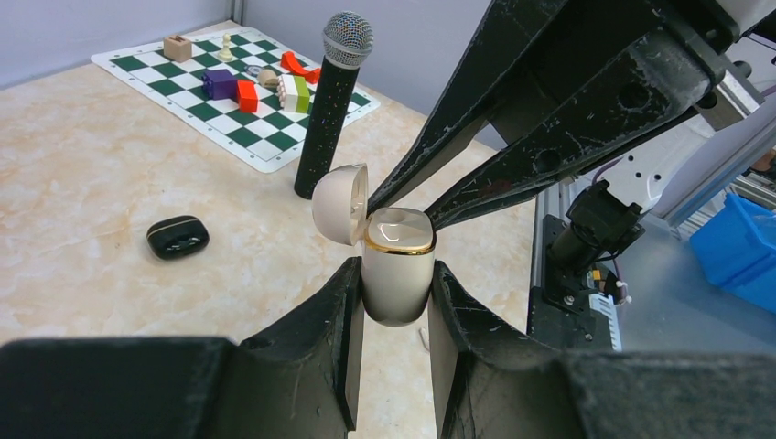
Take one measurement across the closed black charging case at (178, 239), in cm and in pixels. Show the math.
Physical size ≈ 4.2 cm
Edges: (171, 218), (184, 256)
Apparent size = √((184 - 171)² + (256 - 218)²) = 40 px
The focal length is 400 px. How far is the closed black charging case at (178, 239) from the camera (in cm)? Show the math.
Distance from the camera = focal length × physical size / apparent size = 400 × 4.2 / 40 = 42.0 cm
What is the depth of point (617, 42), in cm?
11.5
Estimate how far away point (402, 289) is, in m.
0.114
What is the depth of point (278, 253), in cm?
44.3
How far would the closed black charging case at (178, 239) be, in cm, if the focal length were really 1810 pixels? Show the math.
Distance from the camera = focal length × physical size / apparent size = 1810 × 4.2 / 40 = 190.1 cm
